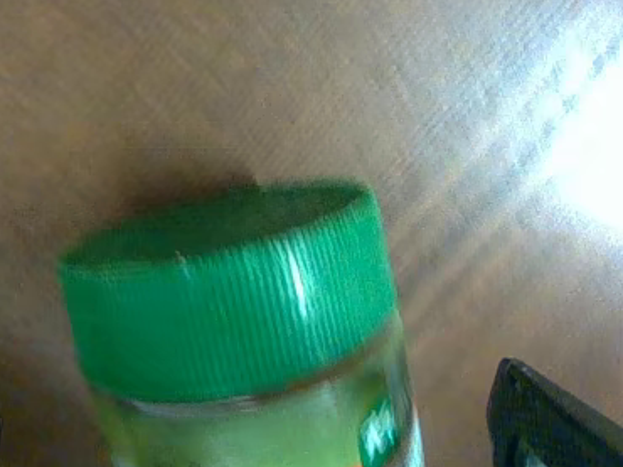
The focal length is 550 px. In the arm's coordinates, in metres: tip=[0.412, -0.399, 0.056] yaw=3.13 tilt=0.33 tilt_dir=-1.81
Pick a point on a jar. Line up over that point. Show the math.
Jar: at (231, 300)
Spot straight below the gripper: (224, 403)
Gap right in the image ≈ 0.001 m
Gap up in the image ≈ 0.019 m
Image right, in the arm's axes = (cos(yaw), sin(yaw)) = (cos(3.13), sin(3.13)) = (-1.000, 0.012)
Image up, in the arm's axes = (-sin(yaw), cos(yaw)) = (-0.012, -1.000)
Move = gap right × image right + gap up × image up = 0.001 × (-1.000, 0.012) + 0.019 × (-0.012, -1.000) = (-0.001, -0.019) m
New position = tip + move = (0.412, -0.399) + (-0.001, -0.019) = (0.411, -0.418) m
Distance to move = √((-0.001)² + (-0.019)²) = 0.019 m
Lined up before the move (within 0.02 m)? 0.019 < 0.02, so yes
